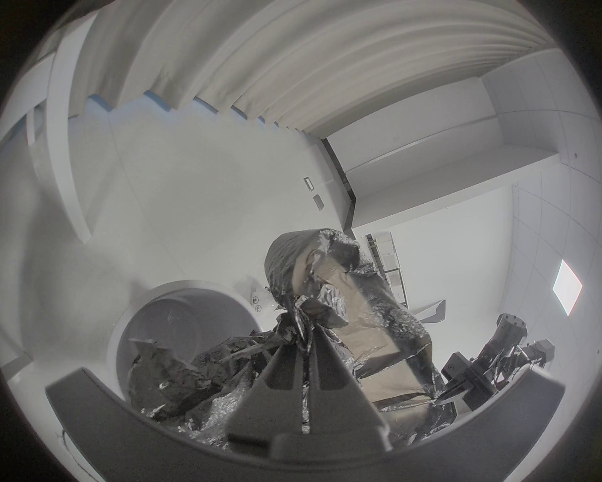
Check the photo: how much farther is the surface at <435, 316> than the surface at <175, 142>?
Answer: 229.8 centimetres
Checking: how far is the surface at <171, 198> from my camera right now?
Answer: 38.7 centimetres
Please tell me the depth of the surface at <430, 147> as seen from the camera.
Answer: 178.2 centimetres
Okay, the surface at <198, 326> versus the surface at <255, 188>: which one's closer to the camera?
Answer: the surface at <198, 326>
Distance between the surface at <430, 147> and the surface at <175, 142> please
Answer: 291.6 centimetres
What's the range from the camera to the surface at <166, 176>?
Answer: 38.1 centimetres
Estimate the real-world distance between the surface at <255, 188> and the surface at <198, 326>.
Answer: 60.0 centimetres
